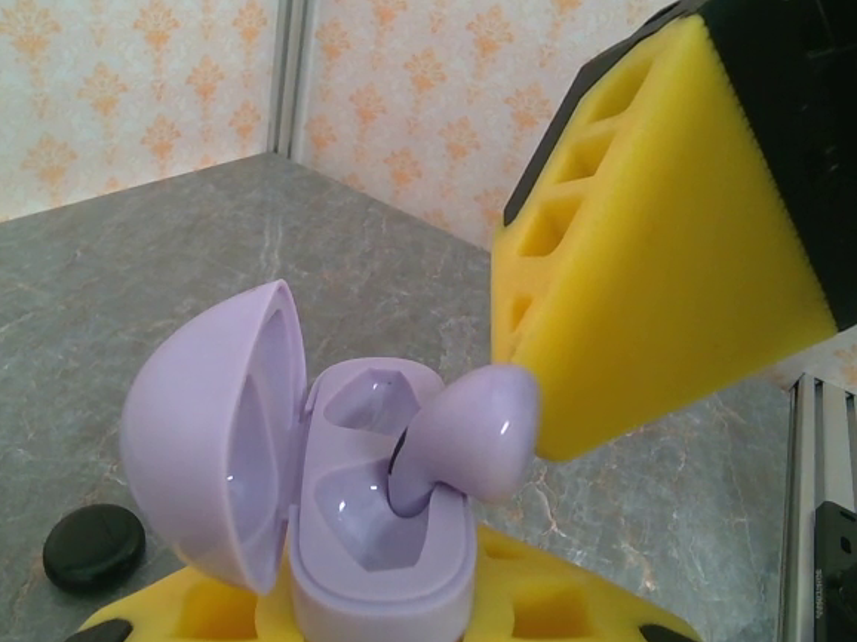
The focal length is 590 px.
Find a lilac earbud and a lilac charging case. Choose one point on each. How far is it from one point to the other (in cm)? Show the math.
Lilac earbud: at (464, 430), depth ≈ 6.1 cm
Lilac charging case: at (383, 578), depth ≈ 5.6 cm
Offset in the image plane ≈ 1.6 cm
Depth offset = 6.1 - 5.6 = 0.5 cm
Straight-line distance = √(offset in the image plane² + depth offset²) = √(1.6² + 0.5²) = 1.7 cm
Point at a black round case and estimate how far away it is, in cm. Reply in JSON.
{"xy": [94, 546], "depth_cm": 29.9}
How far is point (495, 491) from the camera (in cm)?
6.1
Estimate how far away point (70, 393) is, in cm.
40.3
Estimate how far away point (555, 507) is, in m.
0.406
